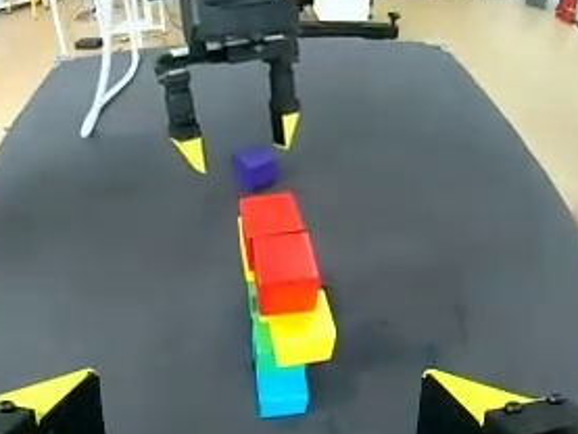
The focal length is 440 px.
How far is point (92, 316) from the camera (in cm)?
32.7
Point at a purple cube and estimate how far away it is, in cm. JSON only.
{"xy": [255, 163], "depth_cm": 41.3}
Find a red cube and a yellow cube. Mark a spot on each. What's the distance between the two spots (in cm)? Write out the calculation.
Red cube: at (289, 280), depth ≈ 21.1 cm
Yellow cube: at (301, 336), depth ≈ 22.1 cm
Difference in the image plane ≈ 3.1 cm
Depth difference = 22.1 − 21.1 = 1.0 cm
Distance = √(difference in the image plane² + depth difference²) = √(3.1² + 1.0²) = 3.3 cm
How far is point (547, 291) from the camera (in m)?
0.336
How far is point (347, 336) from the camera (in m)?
0.316
